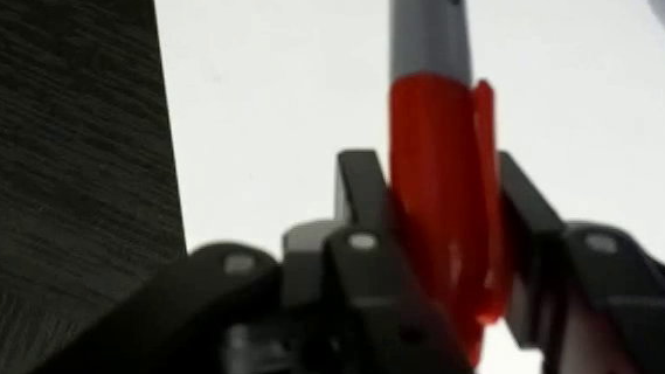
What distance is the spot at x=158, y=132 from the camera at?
94 cm.
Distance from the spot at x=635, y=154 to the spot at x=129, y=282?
83 cm.
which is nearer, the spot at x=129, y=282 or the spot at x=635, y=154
The spot at x=635, y=154.
